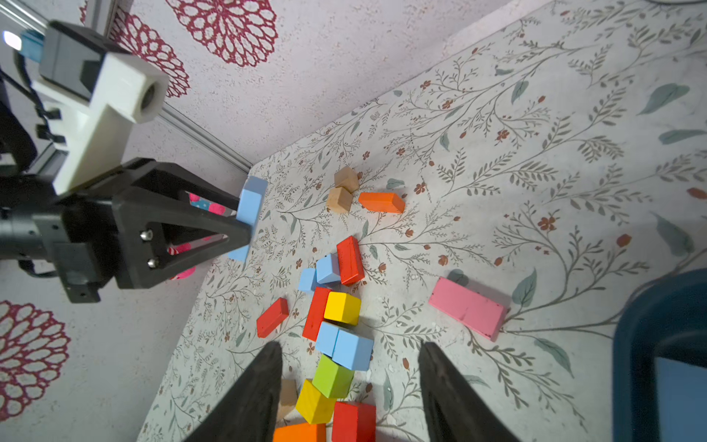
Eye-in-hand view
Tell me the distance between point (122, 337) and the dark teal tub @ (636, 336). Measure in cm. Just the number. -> 85.2
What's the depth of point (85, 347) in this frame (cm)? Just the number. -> 53.8
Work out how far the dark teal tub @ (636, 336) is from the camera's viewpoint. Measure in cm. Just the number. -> 12.3
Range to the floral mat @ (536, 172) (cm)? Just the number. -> 24.6
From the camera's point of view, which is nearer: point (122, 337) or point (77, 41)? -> point (77, 41)
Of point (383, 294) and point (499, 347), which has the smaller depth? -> point (499, 347)
